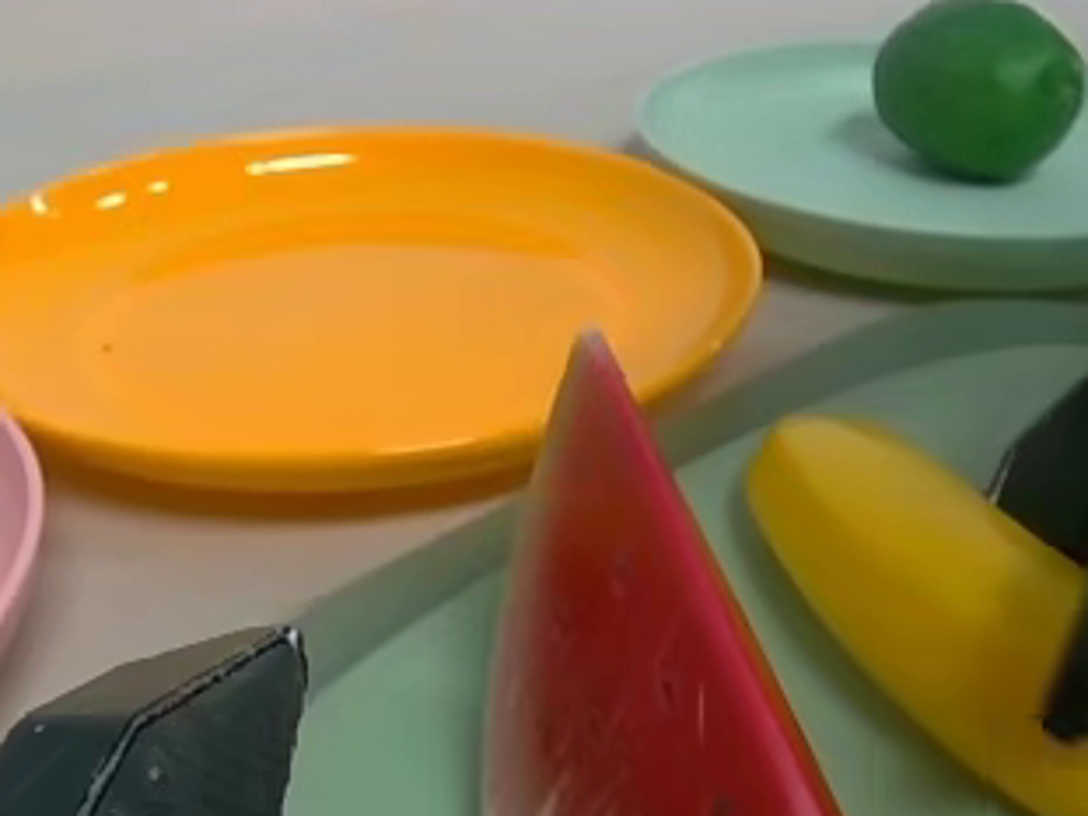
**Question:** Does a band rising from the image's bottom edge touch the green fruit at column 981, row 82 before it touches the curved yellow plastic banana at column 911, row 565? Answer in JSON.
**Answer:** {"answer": "no"}

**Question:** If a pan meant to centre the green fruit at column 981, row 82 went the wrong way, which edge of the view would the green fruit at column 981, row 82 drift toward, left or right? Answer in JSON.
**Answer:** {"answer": "right"}

